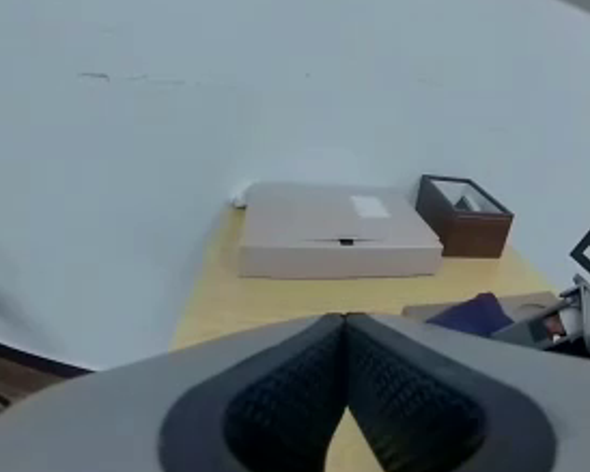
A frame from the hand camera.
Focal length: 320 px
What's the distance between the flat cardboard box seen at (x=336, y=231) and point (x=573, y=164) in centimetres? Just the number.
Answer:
72.9
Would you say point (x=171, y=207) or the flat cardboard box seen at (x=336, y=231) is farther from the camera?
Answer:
point (x=171, y=207)
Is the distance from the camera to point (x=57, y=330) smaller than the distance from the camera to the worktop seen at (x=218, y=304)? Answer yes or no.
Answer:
No
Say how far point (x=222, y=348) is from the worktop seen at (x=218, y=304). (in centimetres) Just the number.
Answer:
37.0
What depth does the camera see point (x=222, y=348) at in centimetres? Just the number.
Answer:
9.8
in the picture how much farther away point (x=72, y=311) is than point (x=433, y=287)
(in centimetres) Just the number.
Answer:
39.2
